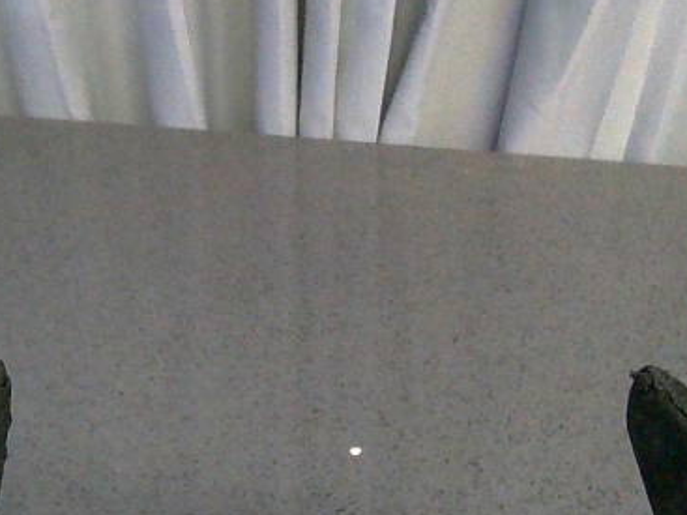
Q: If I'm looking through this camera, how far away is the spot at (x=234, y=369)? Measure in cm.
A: 43.2 cm
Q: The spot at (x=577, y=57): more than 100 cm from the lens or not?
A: No
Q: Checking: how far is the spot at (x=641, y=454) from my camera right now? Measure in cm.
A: 10.3 cm
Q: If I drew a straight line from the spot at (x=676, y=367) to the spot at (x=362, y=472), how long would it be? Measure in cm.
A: 20.0 cm
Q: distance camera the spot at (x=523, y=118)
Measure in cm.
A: 64.0 cm
